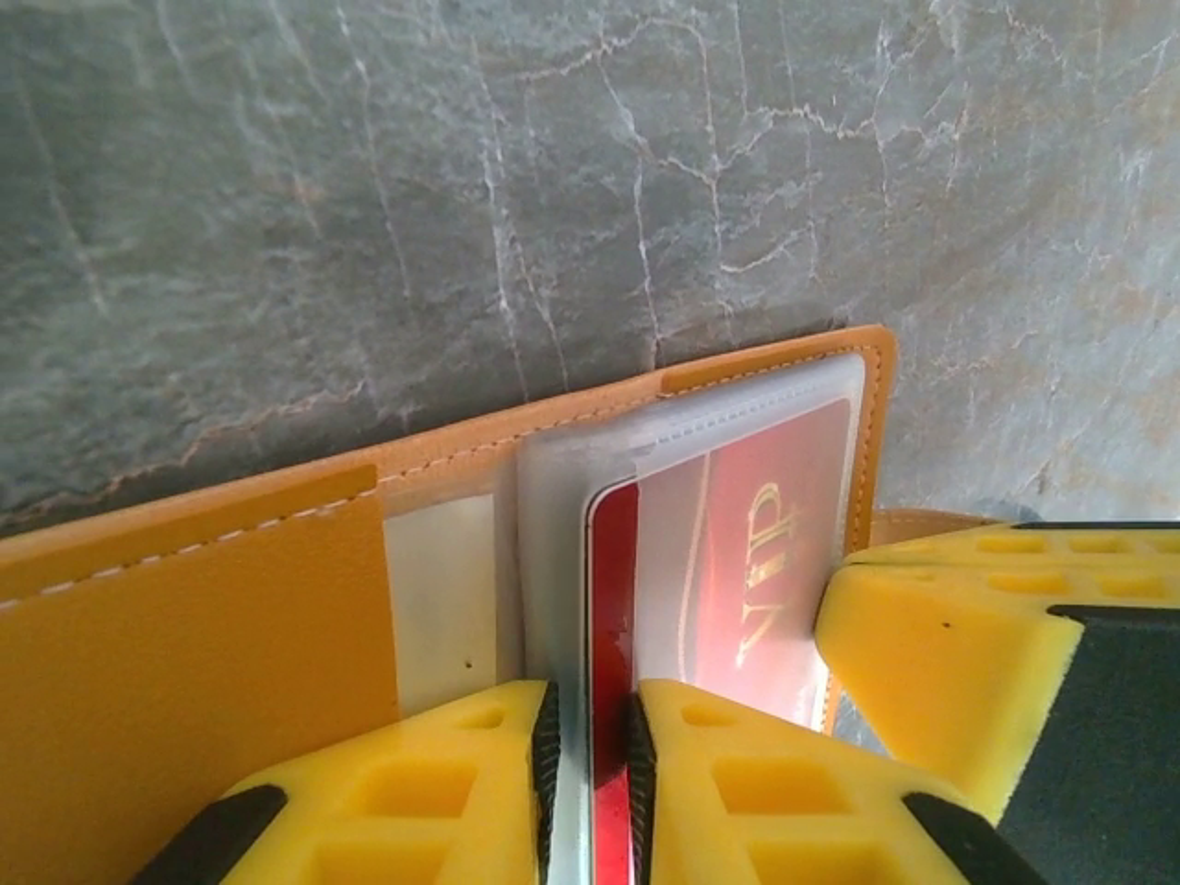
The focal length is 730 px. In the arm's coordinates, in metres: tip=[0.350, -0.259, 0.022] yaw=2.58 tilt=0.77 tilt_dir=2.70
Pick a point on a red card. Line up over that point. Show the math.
Red card: pixel (738, 537)
Going straight down, the gripper lands at: (590, 712)
Offset right in the image ≈ 0.028 m
Offset up in the image ≈ 0.016 m
Image right, in the arm's axes = (cos(yaw), sin(yaw)) = (cos(2.58), sin(2.58)) = (-0.846, 0.533)
Image up, in the arm's axes = (-sin(yaw), cos(yaw)) = (-0.533, -0.846)
Move = offset right × image right + offset up × image up = 0.028 × (-0.846, 0.533) + 0.016 × (-0.533, -0.846) = (-0.032, 0.001) m
New position = tip + move = (0.350, -0.259) + (-0.032, 0.001) = (0.318, -0.258) m
Length of the move = √((-0.032)² + 0.001²) = 0.032 m
Lined up to begin with (within 0.02 m)? 0.032 ≥ 0.02, so no
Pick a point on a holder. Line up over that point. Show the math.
Holder: pixel (185, 627)
Going straight down, the gripper lands at: (590, 712)
Offset right in the image ≈ -0.041 m
Offset up in the image ≈ 0.031 m
Image right, in the arm's axes = (cos(yaw), sin(yaw)) = (cos(2.58), sin(2.58)) = (-0.846, 0.533)
Image up, in the arm's axes = (-sin(yaw), cos(yaw)) = (-0.533, -0.846)
Move = offset right × image right + offset up × image up = -0.041 × (-0.846, 0.533) + 0.031 × (-0.533, -0.846) = (0.018, -0.048) m
New position = tip + move = (0.350, -0.259) + (0.018, -0.048) = (0.368, -0.307) m
Length of the move = √(0.018² + (-0.048)²) = 0.051 m
Lined up to begin with (within 0.02 m)? 0.051 ≥ 0.02, so no
